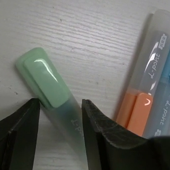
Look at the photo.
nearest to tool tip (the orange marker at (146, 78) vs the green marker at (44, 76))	the green marker
